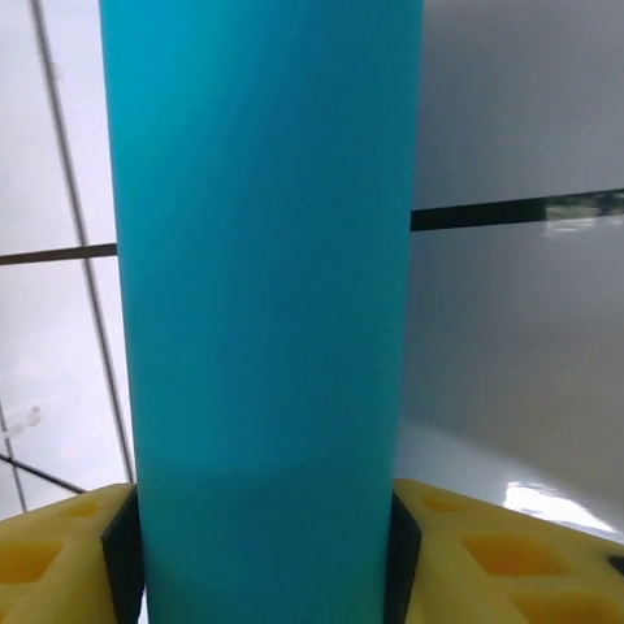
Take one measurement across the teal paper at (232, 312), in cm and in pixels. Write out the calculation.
Actual size: about 3.9 cm
Edges: (125, 312), (402, 312)
Size in pixels = 402 - 125 = 277 px
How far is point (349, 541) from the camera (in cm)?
7.4
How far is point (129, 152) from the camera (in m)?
0.068
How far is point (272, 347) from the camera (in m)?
0.066
